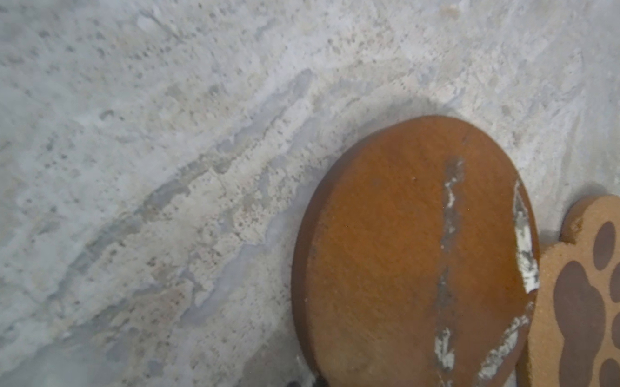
How far into the scene is point 562,308, counting from the camera? In metres, please. Reply in plain English. The depth is 0.149 m.
Check whether point 612,191 lies at a greater depth than point 54,269. Yes.
Now find how far point 432,344 is from point 562,308. In metres, please. Reply in plain English. Best guess: 0.087 m.
Compute the norm of the vector from point 612,191 to point 179,308. In metres, please. Reply in plain English. roughly 0.231 m
What's the z-distance of point 179,308 from the camera? In metres, please. Reply in plain English. I'd estimate 0.086 m.
Let me know the depth of point 432,344. In metres, please. Reply in plain English. The depth is 0.109 m.
0.057 m: is point 325,343 farther than that from the camera? Yes.
Give the depth of point 261,171 relative to the camera. In metres, please. Reply in plain English. I'd estimate 0.097 m.
